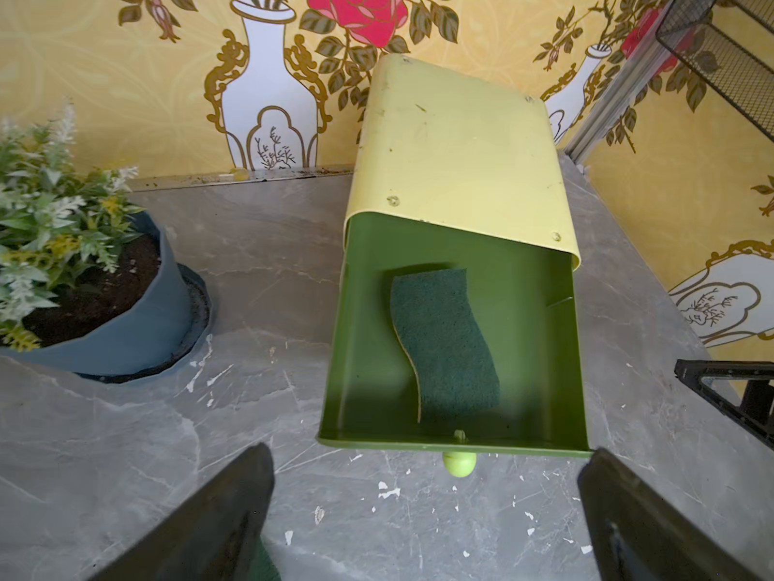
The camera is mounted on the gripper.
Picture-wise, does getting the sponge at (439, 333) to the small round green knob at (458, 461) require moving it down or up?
down
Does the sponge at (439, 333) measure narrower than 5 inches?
yes
